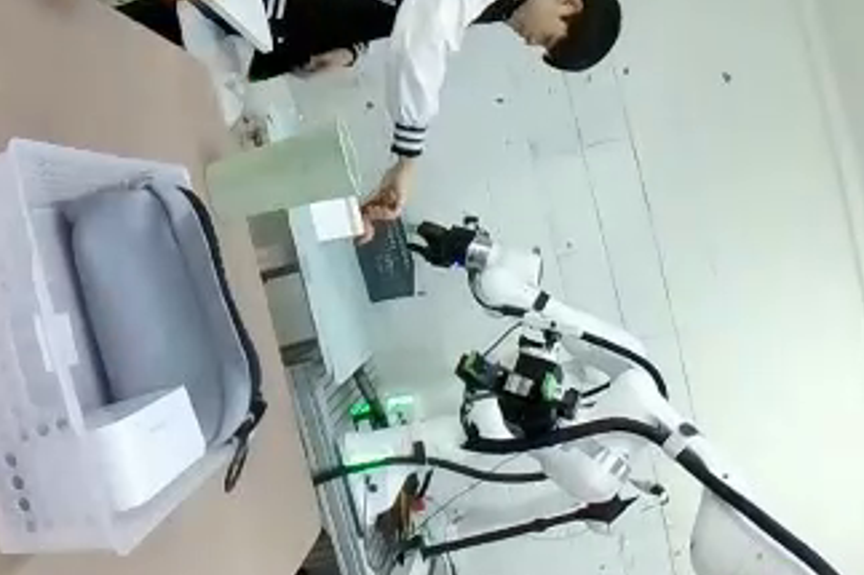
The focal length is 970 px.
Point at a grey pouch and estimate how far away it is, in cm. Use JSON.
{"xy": [143, 242], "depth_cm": 64.9}
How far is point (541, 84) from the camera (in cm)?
327.6
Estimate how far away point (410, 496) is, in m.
2.382
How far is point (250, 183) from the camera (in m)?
1.032
